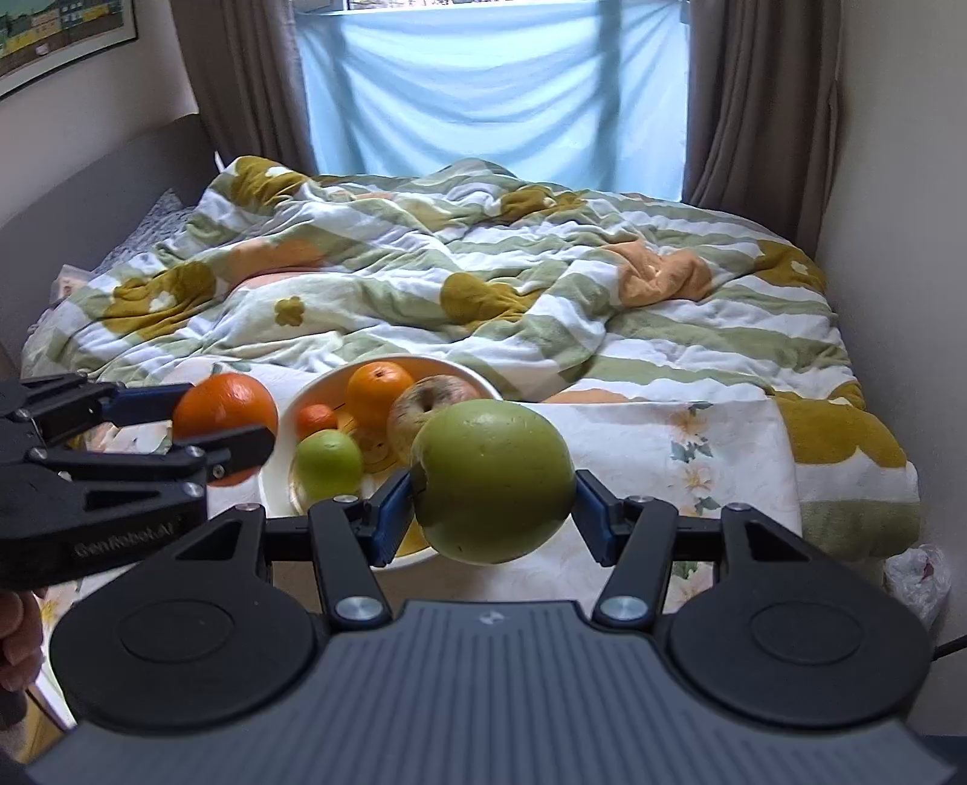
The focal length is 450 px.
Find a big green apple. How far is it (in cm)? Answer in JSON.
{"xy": [494, 480], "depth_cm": 11.1}
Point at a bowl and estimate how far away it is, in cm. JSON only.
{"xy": [278, 477], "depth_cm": 31.5}
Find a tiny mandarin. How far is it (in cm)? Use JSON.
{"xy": [318, 420], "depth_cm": 33.8}
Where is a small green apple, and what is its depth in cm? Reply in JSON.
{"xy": [328, 462], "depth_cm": 29.2}
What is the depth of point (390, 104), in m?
1.345
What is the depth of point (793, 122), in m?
0.894
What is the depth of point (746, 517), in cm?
8.2
